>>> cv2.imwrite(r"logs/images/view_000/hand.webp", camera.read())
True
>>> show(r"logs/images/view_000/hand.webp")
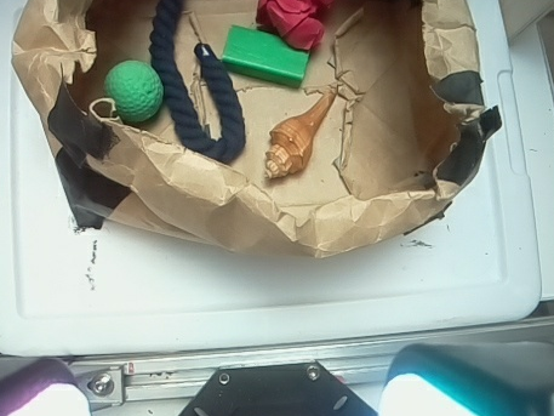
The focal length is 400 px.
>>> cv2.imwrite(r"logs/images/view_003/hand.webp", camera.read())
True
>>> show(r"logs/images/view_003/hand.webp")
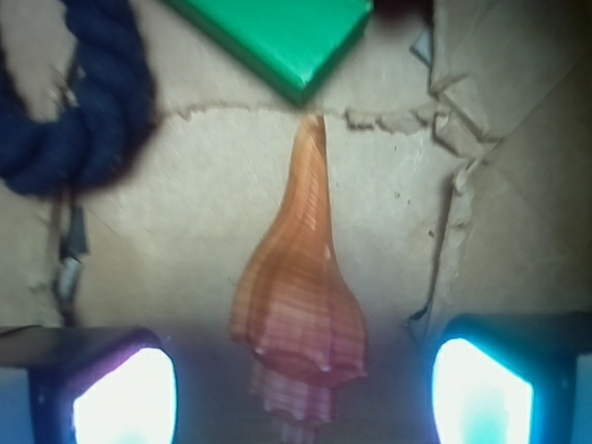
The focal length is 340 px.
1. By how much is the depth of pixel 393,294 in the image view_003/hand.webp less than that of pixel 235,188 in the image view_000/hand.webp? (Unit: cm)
9.1 cm.
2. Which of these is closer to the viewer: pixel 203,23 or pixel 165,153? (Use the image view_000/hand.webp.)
Pixel 165,153.
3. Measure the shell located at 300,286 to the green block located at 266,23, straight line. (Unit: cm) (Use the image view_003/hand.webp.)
Approx. 6.5 cm.
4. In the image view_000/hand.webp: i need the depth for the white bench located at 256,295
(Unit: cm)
Approx. 28.2 cm.
